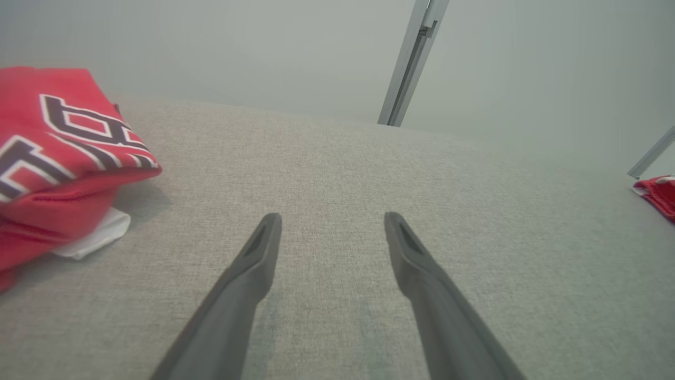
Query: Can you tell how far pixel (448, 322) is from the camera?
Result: 6.1 cm
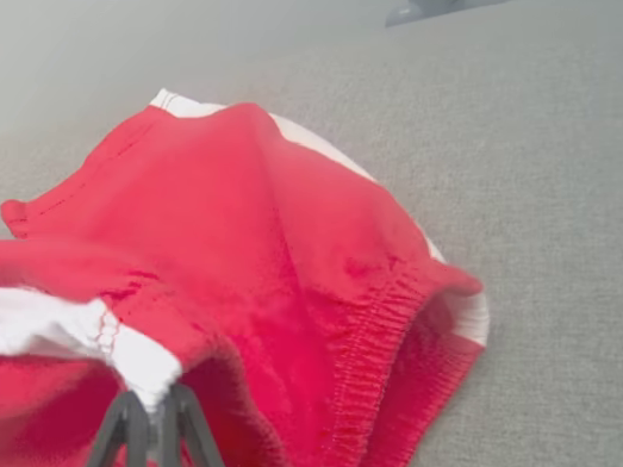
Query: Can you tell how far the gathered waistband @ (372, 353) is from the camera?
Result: 18.7 cm
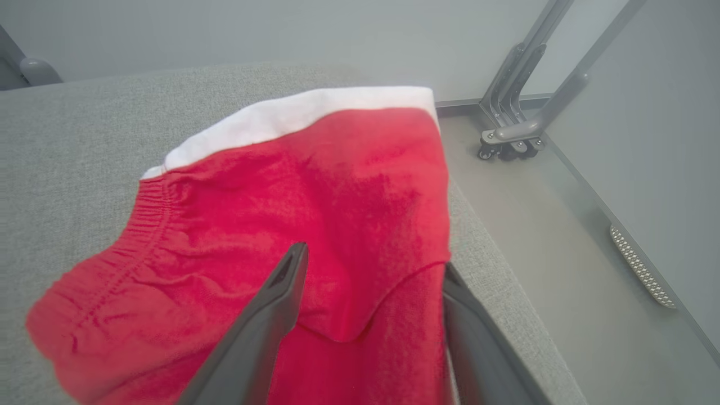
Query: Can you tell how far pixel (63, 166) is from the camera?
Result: 15.8 cm
